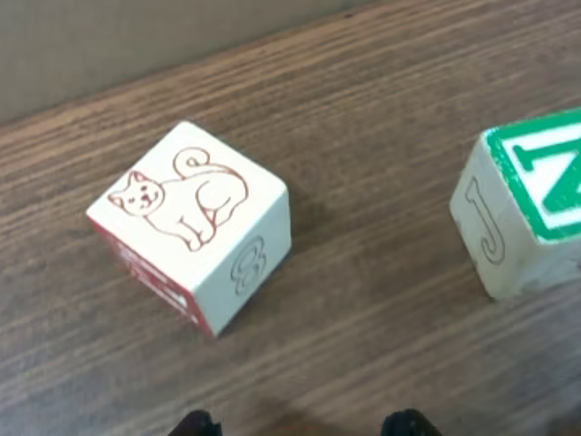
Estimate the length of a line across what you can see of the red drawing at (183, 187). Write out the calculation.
Physical size ≈ 1.9 cm
Edge pixels: (155, 227), (207, 155)
Apparent size = √((207 - 155)² + (227 - 155)²) = 89 px
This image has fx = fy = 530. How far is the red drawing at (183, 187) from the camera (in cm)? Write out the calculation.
Depth = focal length × physical size / apparent size = 530 × 1.9 / 89 = 11.3 cm
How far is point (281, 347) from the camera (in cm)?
12.8
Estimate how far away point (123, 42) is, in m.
0.159
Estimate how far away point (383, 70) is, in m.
0.169
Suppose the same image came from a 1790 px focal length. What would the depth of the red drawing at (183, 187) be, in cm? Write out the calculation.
Depth = focal length × physical size / apparent size = 1790 × 1.9 / 89 = 38.2 cm
